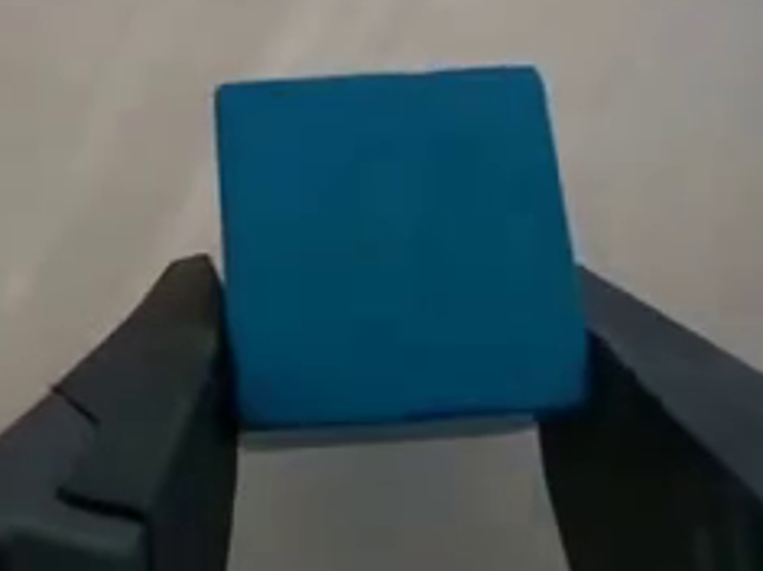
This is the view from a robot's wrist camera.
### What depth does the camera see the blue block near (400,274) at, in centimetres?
It's roughly 9.1 cm from the lens.

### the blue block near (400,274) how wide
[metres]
0.030 m wide.

